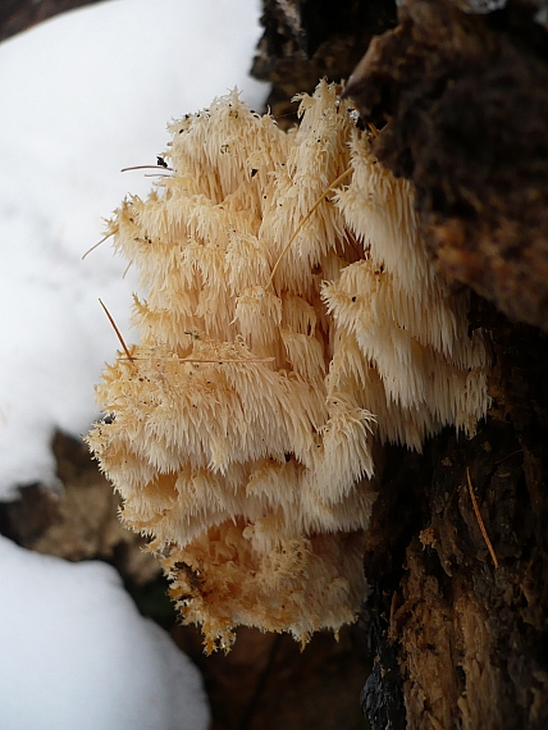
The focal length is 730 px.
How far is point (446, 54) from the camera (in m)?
0.162
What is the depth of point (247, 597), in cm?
27.7
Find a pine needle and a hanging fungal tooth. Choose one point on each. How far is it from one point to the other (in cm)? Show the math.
Pine needle: at (306, 219), depth ≈ 20.9 cm
Hanging fungal tooth: at (277, 363), depth ≈ 23.1 cm
Gap in the image plane ≈ 4.2 cm
Depth gap = 23.1 - 20.9 = 2.2 cm
Total distance = √(gap in the image plane² + depth gap²) = √(4.2² + 2.2²) = 4.7 cm
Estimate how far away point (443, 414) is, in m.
0.228
